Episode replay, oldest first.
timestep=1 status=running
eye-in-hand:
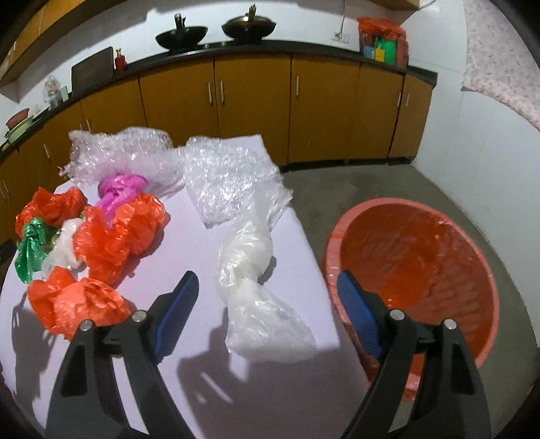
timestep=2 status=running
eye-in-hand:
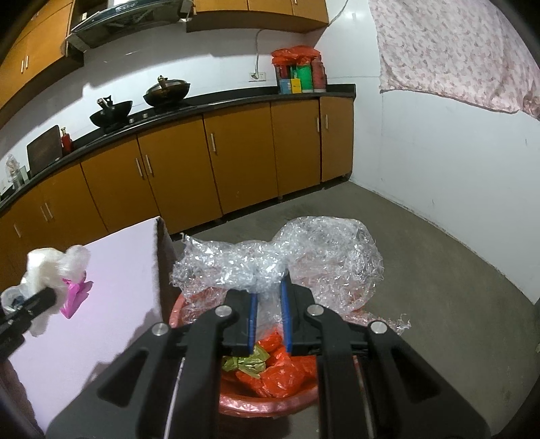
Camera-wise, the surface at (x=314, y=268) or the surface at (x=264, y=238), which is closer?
surface at (x=314, y=268)
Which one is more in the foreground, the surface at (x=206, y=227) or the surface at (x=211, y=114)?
surface at (x=211, y=114)
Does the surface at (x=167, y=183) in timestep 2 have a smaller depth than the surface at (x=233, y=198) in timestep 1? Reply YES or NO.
NO.
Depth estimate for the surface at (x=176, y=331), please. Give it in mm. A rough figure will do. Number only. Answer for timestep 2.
66
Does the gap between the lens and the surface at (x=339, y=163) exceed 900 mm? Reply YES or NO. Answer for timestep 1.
YES.
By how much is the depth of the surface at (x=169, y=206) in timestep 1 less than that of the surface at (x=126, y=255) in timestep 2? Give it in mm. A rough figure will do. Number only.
115
